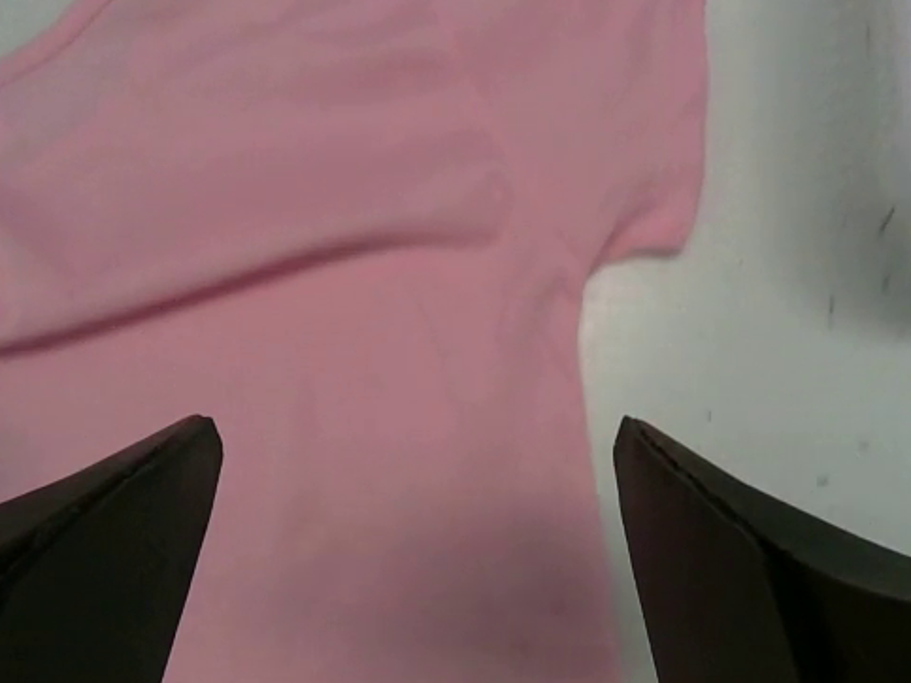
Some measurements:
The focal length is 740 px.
The light pink t-shirt near <302, 187>, when compared with the pink sleeve near <579, 27> in the photo, sits on the left.
Sliding the pink sleeve near <579, 27> over to the light pink t-shirt near <302, 187> would move it in the image in this vertical direction: down.
